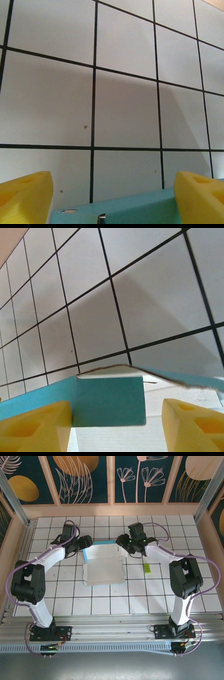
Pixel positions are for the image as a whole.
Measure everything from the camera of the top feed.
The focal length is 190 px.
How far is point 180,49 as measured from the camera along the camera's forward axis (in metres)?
0.313

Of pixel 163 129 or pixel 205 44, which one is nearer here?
pixel 163 129

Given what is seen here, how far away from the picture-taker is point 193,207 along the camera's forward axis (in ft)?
0.241

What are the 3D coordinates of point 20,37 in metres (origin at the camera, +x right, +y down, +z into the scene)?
(-0.099, -0.080, 0.198)

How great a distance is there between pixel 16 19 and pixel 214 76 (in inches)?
12.91

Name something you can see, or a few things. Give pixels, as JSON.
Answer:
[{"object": "turquoise wall", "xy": [148, 207]}]

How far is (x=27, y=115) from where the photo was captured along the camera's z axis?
186mm

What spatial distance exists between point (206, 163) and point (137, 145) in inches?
5.08

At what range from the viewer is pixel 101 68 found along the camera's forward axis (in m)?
0.236

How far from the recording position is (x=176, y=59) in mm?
302

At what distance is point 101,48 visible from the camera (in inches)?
9.51

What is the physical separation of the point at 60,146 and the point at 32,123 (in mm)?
38

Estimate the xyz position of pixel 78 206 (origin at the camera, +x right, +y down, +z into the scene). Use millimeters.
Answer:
(-35, 98, 189)

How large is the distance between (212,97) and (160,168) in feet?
0.562

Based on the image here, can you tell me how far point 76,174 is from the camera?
196 mm

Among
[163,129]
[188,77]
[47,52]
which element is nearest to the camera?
[47,52]

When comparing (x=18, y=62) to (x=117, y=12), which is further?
(x=117, y=12)

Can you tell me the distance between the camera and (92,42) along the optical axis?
0.238m
